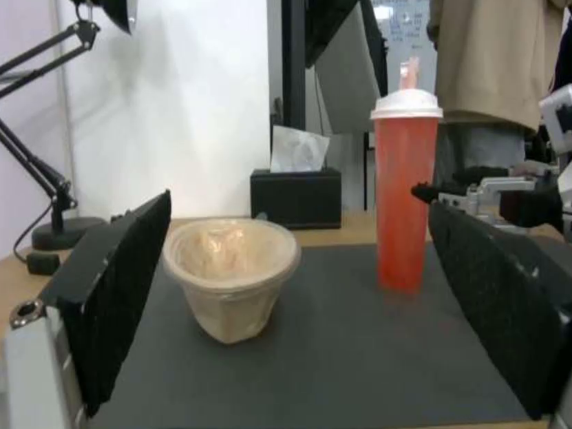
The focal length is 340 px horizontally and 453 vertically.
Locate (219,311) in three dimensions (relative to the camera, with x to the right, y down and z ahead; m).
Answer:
(-0.064, 0.070, 0.319)

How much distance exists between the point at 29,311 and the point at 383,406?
0.265 m

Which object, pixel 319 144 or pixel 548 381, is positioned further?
pixel 319 144

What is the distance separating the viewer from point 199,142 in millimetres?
860

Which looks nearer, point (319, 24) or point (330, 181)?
point (330, 181)

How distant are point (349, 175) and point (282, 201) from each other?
2380 millimetres

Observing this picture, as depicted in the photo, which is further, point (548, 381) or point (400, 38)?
point (400, 38)

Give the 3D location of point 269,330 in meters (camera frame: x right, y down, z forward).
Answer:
(-0.019, 0.098, 0.375)

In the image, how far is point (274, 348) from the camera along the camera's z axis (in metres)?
0.344

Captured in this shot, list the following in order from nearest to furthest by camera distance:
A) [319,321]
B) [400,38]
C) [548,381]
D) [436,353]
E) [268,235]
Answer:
[548,381]
[436,353]
[319,321]
[268,235]
[400,38]

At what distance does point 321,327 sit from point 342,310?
43mm

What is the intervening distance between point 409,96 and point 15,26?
914 millimetres

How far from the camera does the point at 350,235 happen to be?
69.8 cm

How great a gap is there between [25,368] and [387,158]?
41.1 cm

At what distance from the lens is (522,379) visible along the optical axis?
0.290 ft

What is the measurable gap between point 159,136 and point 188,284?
2.061 feet

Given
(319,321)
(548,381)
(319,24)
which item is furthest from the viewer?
(319,24)

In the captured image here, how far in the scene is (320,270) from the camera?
52.6 cm

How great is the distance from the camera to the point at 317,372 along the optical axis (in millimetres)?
312

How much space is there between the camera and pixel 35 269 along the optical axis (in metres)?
0.525

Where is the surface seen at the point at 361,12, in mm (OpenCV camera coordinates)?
(367, -741, 1642)

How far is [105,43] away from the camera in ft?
2.681

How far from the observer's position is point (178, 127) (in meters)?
0.852
